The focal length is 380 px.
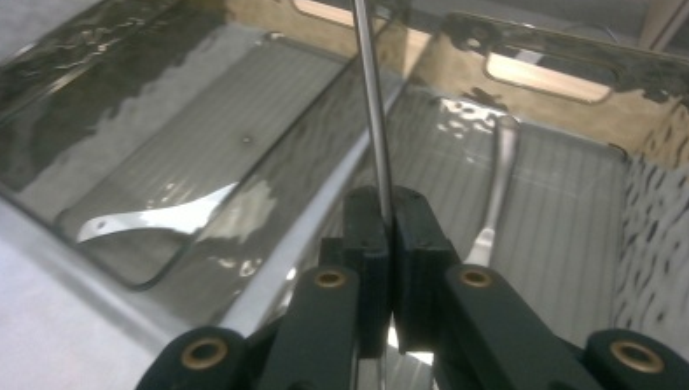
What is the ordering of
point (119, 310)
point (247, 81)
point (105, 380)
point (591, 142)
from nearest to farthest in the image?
1. point (105, 380)
2. point (119, 310)
3. point (591, 142)
4. point (247, 81)

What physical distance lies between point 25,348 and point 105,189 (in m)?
0.11

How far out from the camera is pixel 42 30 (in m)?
0.38

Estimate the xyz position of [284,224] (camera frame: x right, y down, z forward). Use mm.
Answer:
(-38, 19, 242)

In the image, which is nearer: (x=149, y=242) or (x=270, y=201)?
(x=270, y=201)

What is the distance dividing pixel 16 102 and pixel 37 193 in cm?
6.4

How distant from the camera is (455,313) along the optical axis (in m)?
0.06

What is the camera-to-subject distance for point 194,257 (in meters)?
0.17

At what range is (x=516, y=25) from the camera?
9.68 inches

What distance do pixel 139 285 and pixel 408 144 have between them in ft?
0.66

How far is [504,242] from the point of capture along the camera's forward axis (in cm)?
24.3

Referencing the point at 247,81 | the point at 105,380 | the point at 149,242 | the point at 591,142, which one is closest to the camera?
the point at 105,380

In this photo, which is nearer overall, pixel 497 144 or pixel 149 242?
pixel 149 242

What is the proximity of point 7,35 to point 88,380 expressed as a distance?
341 millimetres

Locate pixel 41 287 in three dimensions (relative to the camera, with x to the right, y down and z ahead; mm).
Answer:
(-192, 59, 241)

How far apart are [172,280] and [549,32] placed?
0.861 feet

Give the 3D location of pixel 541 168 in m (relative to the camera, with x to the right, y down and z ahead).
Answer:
(0.142, -0.019, 0.272)

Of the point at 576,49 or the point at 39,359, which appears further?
the point at 576,49

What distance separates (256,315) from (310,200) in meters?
0.08

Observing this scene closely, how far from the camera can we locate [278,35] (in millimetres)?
371

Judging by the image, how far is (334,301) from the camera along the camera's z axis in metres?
0.06

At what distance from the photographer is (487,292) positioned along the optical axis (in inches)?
2.51

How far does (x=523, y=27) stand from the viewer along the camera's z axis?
0.806 feet
